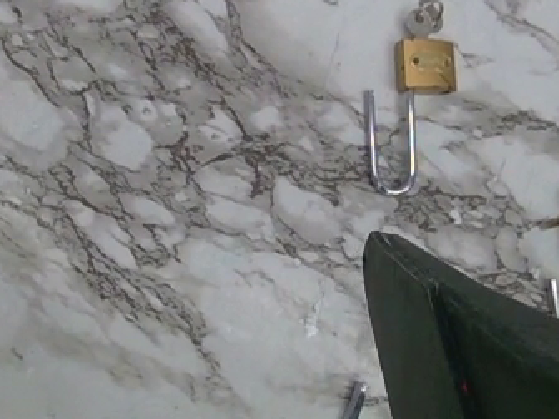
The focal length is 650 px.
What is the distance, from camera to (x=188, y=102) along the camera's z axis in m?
0.298

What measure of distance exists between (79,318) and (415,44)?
0.689 feet

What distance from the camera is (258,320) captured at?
302 mm

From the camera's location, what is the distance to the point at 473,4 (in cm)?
36.4

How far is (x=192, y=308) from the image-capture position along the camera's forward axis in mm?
291

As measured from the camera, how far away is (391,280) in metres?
0.135

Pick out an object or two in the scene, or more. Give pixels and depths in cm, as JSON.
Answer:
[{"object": "back padlock", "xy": [425, 65], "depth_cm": 33.5}]

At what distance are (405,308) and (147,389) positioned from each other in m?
0.183

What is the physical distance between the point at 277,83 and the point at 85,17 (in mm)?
96

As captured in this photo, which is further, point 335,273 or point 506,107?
point 506,107

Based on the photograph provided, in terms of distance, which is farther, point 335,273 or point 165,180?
point 335,273

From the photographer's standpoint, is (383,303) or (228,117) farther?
(228,117)

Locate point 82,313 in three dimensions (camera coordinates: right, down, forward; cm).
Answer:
(-8.4, 4.4, 27.3)

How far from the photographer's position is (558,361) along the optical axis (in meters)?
0.083

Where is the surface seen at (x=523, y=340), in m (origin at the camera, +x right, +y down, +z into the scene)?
(0.032, 0.017, 0.092)

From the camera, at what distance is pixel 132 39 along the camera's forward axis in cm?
29.1

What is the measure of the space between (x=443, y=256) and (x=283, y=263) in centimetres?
8.7

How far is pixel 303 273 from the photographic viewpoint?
313 millimetres
